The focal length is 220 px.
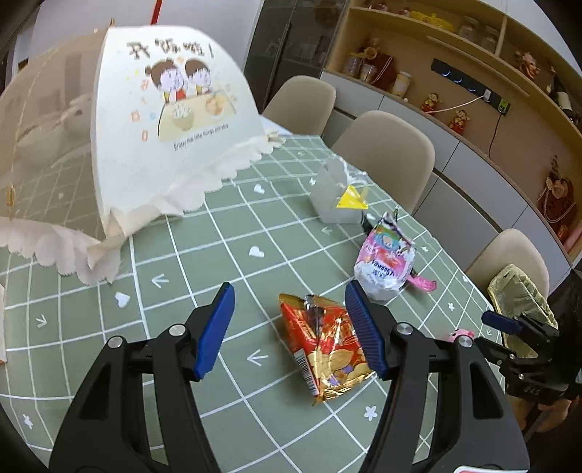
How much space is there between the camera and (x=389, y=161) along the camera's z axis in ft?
2.609

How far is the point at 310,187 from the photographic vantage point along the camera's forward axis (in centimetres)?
34.1

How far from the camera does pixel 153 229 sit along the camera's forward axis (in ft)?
0.666

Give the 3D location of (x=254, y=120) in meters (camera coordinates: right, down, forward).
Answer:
(-0.065, -0.210, 0.379)

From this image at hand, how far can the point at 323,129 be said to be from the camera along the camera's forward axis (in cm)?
103.9

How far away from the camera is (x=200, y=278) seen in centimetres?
18.4

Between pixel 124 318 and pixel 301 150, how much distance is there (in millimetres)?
420

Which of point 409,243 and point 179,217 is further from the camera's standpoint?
point 409,243

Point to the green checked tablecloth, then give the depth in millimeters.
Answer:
[218,255], 207 millimeters

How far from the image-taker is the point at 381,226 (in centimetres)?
25.8

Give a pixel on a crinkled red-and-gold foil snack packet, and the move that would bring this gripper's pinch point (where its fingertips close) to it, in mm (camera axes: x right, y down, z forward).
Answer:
(327,349), offset (28, 49, 11)

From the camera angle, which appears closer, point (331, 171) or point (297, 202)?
point (331, 171)

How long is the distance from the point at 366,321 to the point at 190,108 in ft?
0.985

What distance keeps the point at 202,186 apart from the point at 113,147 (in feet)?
0.425

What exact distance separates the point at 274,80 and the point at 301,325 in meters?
1.645

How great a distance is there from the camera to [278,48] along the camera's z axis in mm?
1162

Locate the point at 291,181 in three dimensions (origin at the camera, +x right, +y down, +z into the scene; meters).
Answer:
(0.004, -0.079, 0.339)

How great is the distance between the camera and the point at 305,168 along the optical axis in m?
0.387

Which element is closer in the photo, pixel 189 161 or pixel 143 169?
pixel 143 169
